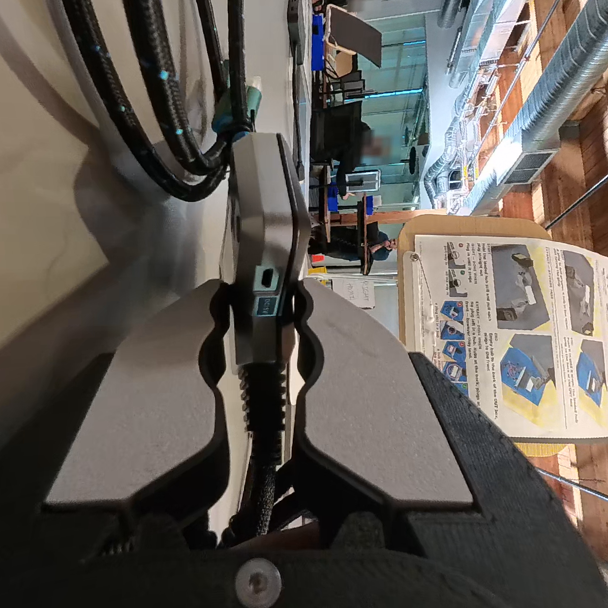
* **point (602, 450) depth estimate:** 159.7 inches
* **depth of point (355, 605):** 1.9 inches
* **camera-nearest of point (25, 535) and point (275, 545):** point (25, 535)
* **point (184, 235) observed depth:** 6.8 inches
* **point (238, 209) depth:** 4.3 inches
* **point (25, 535) / point (184, 235) distance:** 5.3 inches
* **distance from camera to point (37, 474):** 2.5 inches
